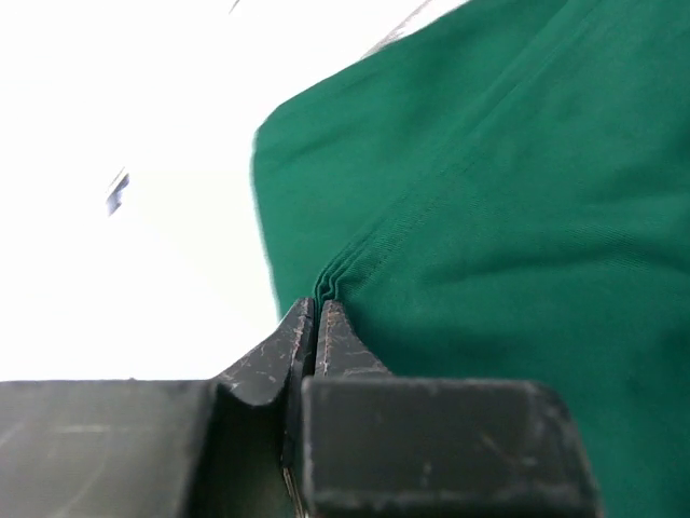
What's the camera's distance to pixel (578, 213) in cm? 15.1
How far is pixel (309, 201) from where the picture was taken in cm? 21.1
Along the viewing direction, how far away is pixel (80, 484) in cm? 3.0
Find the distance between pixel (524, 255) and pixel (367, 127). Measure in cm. 9.4
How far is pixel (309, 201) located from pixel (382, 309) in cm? 7.3
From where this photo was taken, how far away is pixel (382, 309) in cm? 16.6
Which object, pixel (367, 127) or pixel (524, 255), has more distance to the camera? pixel (367, 127)
